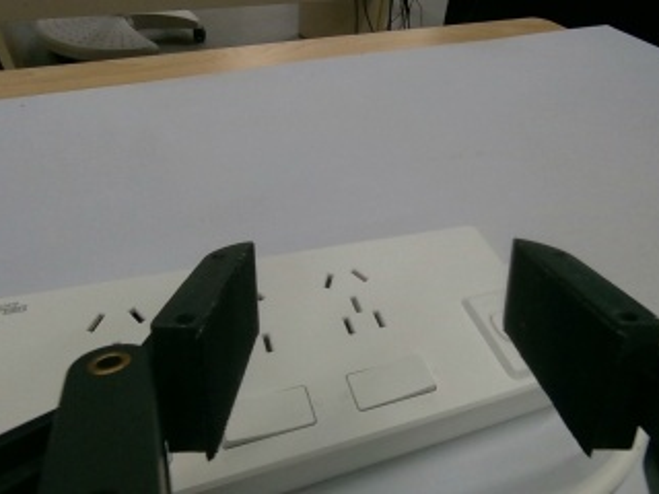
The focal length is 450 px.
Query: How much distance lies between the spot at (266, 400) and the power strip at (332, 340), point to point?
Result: ~3.3cm
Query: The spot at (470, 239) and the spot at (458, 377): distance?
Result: ~7.7cm
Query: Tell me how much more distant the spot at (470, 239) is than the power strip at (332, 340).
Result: ~4.9cm
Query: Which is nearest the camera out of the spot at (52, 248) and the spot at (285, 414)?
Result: the spot at (285, 414)
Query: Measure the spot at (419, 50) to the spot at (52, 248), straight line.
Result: ~39.2cm
